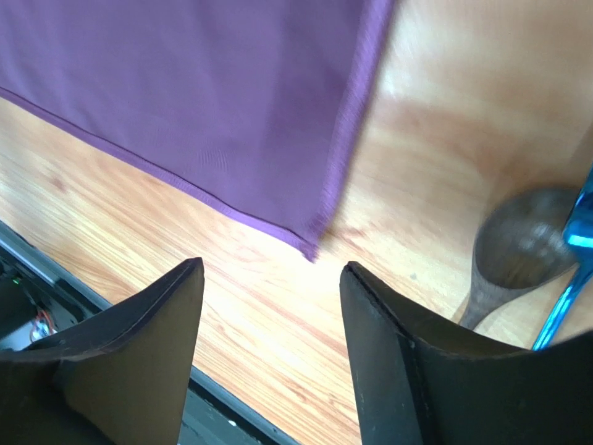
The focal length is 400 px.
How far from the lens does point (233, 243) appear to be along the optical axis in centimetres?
24.3

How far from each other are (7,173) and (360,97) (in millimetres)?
375

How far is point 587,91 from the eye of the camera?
12.6cm

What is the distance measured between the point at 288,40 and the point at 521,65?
87 millimetres

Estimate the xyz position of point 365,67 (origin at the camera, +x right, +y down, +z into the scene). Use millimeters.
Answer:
(27, -60, 156)

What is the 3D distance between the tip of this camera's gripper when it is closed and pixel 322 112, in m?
0.072

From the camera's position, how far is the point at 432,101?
149 millimetres

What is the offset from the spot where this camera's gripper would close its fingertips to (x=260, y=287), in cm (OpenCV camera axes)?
(-1.3, 2.4, 10.0)

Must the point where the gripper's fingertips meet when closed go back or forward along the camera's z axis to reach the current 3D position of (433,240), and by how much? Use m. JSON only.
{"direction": "forward", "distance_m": 0.025}

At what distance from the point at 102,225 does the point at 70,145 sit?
0.226ft

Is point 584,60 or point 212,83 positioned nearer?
point 584,60

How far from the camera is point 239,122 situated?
0.651 ft

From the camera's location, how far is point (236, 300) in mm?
269

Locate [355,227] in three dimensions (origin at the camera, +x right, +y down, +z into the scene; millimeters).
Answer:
(28, 2, 192)

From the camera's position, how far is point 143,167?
0.255 meters

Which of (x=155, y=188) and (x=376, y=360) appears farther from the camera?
(x=155, y=188)

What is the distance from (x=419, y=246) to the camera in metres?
0.179

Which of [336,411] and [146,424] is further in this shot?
[336,411]

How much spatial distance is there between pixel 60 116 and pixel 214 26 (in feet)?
0.545

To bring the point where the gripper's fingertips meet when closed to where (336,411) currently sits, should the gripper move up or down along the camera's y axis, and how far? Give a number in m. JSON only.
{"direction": "down", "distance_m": 0.110}

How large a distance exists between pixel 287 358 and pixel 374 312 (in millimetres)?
186

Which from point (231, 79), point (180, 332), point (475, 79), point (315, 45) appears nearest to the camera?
point (180, 332)

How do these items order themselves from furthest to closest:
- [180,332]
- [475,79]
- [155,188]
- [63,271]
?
[63,271], [155,188], [475,79], [180,332]

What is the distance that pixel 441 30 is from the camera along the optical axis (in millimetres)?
137

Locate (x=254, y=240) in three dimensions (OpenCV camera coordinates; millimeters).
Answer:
(-25, 11, 232)

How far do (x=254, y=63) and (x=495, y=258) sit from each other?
0.129m

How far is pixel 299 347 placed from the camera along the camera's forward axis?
25.5 centimetres
